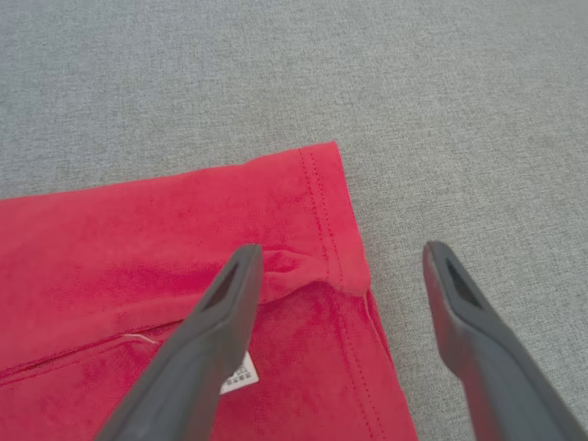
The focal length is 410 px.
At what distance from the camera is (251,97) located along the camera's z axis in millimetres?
227

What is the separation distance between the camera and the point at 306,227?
18.0 centimetres

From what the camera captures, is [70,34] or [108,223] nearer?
[108,223]

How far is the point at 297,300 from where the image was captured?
17.9 centimetres

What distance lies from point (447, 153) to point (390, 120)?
37mm

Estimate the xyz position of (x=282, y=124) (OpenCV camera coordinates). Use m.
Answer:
(-0.005, -0.050, 0.218)

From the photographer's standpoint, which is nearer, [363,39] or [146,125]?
[146,125]

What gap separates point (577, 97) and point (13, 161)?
1.035ft

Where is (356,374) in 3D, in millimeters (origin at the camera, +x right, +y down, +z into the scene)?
(26, 65, 164)

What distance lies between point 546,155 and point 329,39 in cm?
14.5

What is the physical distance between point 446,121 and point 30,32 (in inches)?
9.49

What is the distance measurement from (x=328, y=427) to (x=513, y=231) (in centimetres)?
13.0

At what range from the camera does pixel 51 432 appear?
0.518ft

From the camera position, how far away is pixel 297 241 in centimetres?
18.0

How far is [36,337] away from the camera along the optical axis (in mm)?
170

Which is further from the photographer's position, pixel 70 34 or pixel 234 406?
pixel 70 34

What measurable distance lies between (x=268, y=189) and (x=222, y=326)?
0.107 metres

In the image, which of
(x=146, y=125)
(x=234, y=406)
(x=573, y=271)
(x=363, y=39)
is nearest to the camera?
(x=234, y=406)

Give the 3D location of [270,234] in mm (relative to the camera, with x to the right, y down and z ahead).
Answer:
(-10, 6, 182)

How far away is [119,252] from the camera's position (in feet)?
0.597

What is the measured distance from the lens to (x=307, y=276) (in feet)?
0.565

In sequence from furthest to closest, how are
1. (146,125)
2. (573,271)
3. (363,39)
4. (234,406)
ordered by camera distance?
(363,39) → (146,125) → (573,271) → (234,406)

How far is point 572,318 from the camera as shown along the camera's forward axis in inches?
6.83
